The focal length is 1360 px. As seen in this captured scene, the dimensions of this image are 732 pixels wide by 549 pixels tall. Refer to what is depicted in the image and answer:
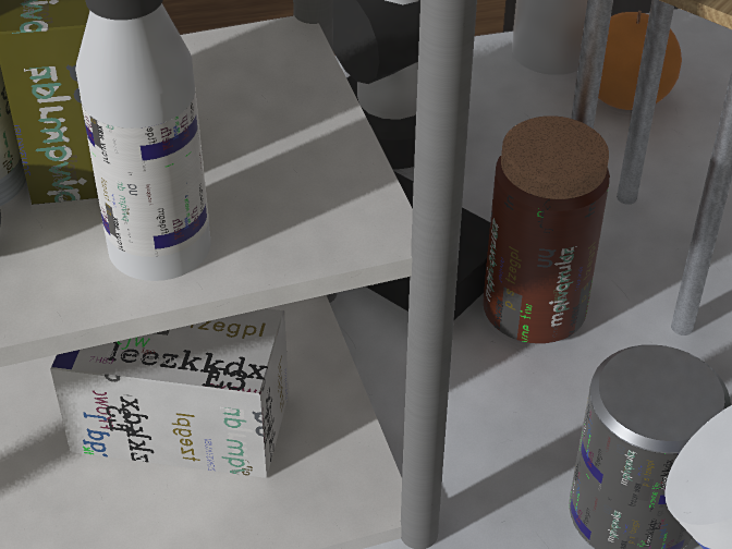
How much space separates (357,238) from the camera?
2.068 feet

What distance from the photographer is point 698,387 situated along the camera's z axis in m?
0.71

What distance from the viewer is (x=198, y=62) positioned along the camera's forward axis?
72.6 cm

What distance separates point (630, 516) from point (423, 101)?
11.59 inches

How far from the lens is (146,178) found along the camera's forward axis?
568 mm

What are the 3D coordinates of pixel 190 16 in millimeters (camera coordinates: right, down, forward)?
(-342, -501, 2668)

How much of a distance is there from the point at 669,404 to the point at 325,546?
8.13 inches

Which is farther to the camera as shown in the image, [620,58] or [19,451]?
[620,58]

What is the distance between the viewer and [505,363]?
2.864 ft

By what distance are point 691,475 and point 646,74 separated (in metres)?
0.43

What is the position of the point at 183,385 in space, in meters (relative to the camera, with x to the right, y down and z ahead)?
(-0.099, 0.060, 0.746)

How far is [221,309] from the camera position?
60.6 centimetres

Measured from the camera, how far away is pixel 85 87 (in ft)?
1.79

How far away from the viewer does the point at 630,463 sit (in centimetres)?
70.4

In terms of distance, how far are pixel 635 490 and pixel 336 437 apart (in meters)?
0.19

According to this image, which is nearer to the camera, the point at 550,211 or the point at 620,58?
the point at 550,211
